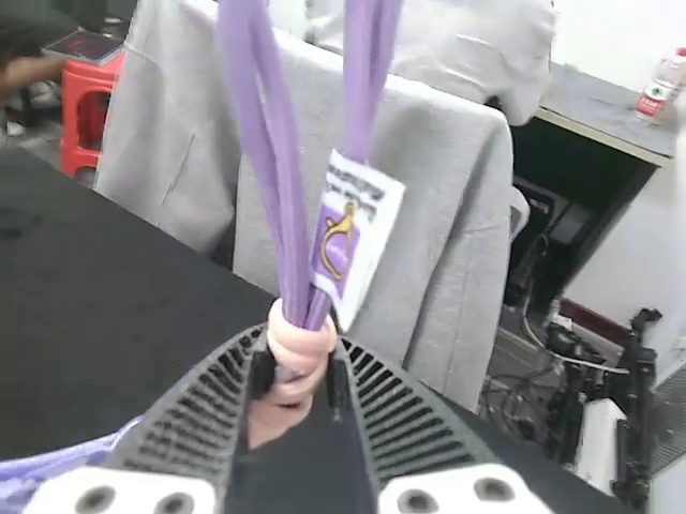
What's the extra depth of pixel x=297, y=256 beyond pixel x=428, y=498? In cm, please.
3.8 cm.
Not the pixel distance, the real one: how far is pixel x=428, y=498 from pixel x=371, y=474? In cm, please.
1.2 cm.
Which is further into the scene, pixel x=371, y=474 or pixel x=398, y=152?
Pixel x=398, y=152.
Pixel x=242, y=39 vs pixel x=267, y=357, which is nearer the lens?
Pixel x=242, y=39.
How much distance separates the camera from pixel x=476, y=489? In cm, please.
7.7 cm.
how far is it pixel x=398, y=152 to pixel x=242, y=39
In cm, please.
42.2 cm.
